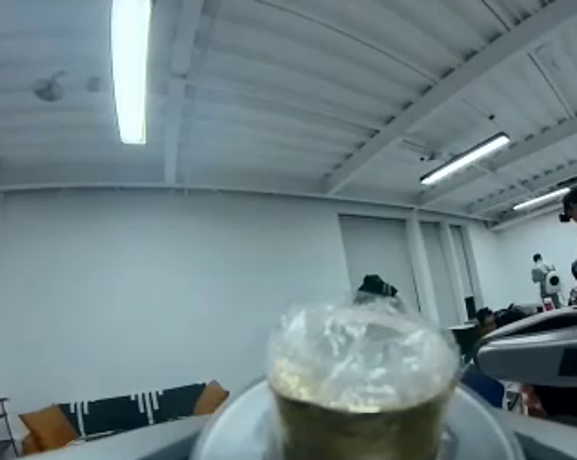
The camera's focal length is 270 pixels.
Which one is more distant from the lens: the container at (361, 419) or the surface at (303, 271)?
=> surface at (303, 271)
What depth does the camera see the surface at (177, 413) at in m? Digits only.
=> 2.30
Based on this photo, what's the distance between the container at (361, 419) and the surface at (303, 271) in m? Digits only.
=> 3.50
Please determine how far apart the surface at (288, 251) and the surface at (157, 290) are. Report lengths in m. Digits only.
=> 1.59
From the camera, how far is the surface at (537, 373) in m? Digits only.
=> 0.12
